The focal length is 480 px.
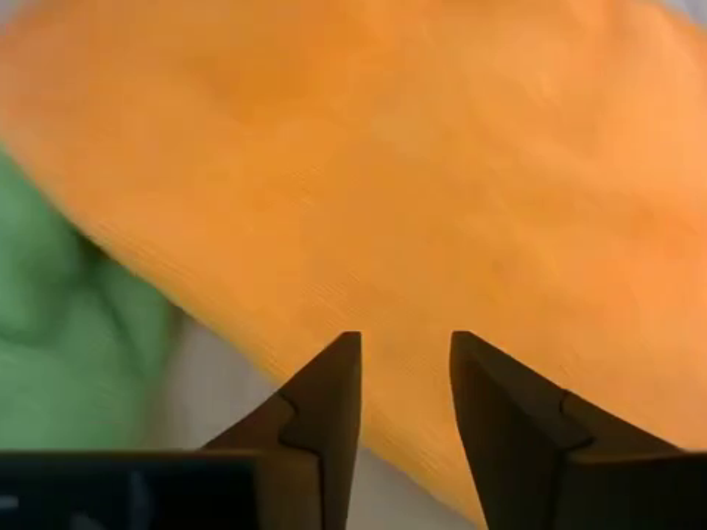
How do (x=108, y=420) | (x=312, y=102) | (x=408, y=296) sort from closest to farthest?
(x=108, y=420), (x=408, y=296), (x=312, y=102)

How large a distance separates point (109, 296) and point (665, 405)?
17.3 cm

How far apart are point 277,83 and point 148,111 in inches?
1.80

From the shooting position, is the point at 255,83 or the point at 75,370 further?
the point at 255,83

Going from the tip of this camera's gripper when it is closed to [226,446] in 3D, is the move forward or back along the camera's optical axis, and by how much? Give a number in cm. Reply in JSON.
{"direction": "back", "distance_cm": 5.1}

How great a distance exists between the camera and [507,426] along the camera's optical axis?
7.4 cm

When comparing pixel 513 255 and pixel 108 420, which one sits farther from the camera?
pixel 513 255

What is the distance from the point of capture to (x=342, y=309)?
0.149 m

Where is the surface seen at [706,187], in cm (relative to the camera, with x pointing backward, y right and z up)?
(-16.4, 12.5, 2.8)

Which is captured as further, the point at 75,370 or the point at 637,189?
the point at 637,189

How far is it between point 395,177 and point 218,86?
0.072 meters

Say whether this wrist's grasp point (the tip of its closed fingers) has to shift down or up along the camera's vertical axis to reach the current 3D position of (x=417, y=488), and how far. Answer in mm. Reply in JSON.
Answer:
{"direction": "down", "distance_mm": 46}

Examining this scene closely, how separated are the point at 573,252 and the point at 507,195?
0.095 ft

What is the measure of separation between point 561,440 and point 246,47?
17.0 cm

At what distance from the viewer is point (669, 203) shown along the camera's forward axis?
6.32 inches

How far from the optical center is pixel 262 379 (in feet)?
0.489

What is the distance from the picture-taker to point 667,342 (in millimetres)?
147

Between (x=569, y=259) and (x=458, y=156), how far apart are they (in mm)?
51

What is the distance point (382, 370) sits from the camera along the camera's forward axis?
0.143m

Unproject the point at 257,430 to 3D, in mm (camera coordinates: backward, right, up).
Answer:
(-62, -12, -22)

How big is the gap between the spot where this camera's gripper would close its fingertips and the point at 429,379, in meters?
0.038

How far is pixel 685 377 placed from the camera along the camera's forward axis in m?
0.143

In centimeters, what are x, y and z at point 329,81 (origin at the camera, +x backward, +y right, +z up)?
(-17.5, -0.9, 6.7)

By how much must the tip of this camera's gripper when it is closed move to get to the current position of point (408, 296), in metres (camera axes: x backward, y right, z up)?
(-0.042, 0.003, 0.009)

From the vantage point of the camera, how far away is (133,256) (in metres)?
0.145

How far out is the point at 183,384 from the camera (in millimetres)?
148

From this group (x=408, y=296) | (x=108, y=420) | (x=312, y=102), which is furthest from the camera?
(x=312, y=102)
